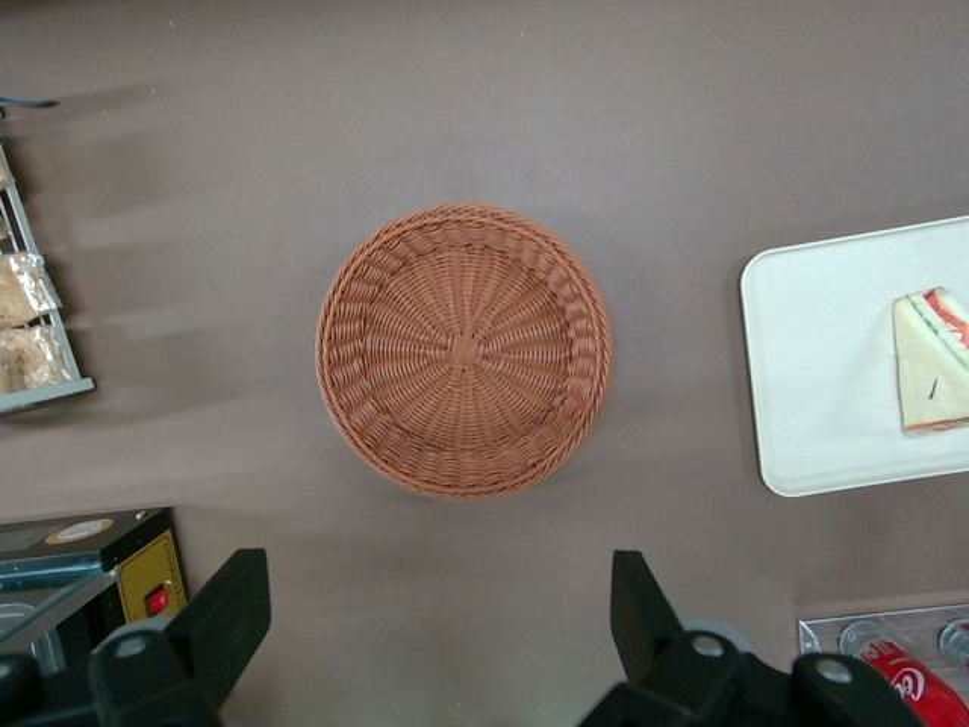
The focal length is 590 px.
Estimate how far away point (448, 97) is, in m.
0.598
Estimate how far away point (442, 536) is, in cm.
66.5
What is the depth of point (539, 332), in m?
0.612
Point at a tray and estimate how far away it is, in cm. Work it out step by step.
Location: (818, 365)
Edge pixels: (852, 237), (879, 482)
Apparent size = √((879 - 852)² + (482 - 237)²) = 246 px
Physical size ≈ 26.4 cm
Distance from the camera = focal length · physical size / apparent size = 590 · 26.4 / 246 = 63.3 cm
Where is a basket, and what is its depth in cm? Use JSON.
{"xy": [464, 349], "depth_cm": 62.0}
